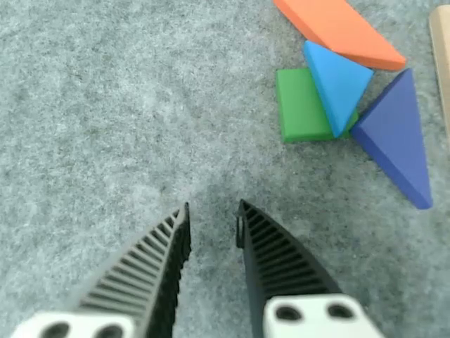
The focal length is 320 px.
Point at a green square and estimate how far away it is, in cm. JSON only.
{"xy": [299, 105], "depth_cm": 14.3}
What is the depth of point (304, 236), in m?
0.140
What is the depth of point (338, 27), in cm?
14.7
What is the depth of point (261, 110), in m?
0.154
